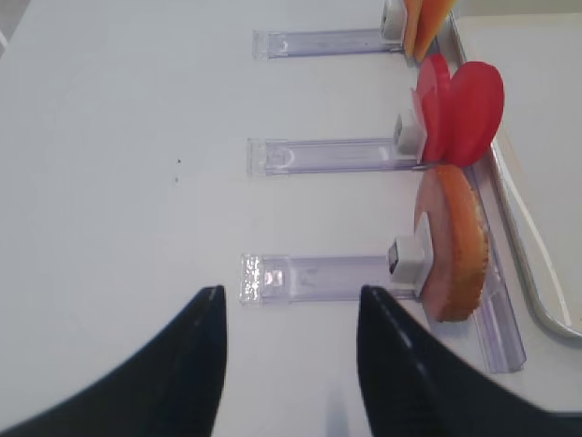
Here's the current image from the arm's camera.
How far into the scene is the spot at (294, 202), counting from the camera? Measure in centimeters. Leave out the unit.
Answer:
37.8
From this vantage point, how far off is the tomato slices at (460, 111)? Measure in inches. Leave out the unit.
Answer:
13.4
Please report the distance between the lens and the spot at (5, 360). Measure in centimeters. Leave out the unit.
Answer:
32.3
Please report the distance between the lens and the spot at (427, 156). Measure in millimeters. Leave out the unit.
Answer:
363
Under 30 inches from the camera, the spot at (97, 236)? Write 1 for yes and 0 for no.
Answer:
1
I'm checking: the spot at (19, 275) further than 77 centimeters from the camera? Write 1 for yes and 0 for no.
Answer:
0
